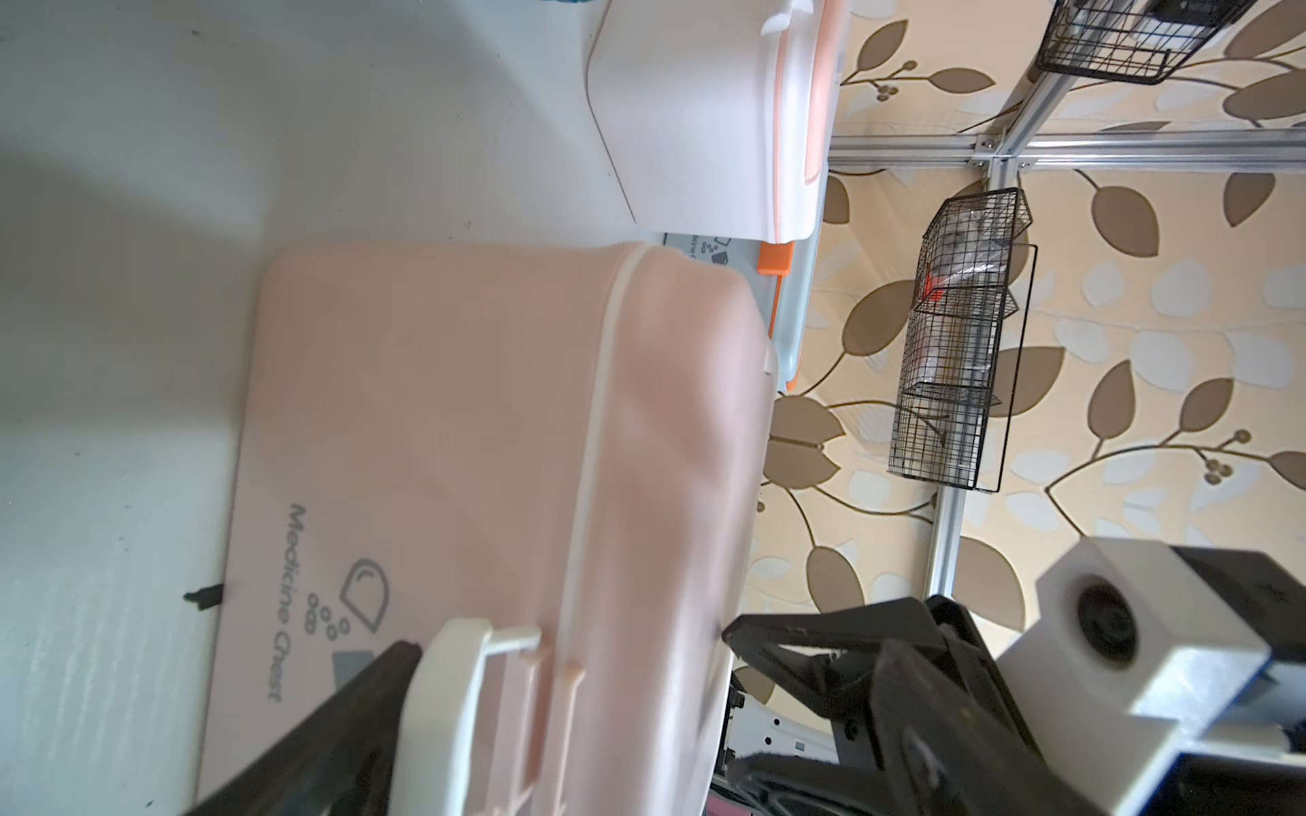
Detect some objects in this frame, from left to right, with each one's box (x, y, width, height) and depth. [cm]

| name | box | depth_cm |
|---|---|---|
| white plastic container | [588, 0, 262, 243] | 28.5 |
| white plastic container | [664, 220, 156, 172] | 43.7 |
| orange plastic object | [757, 241, 37, 36] | 43.6 |
| black wire basket | [889, 188, 143, 304] | 62.7 |

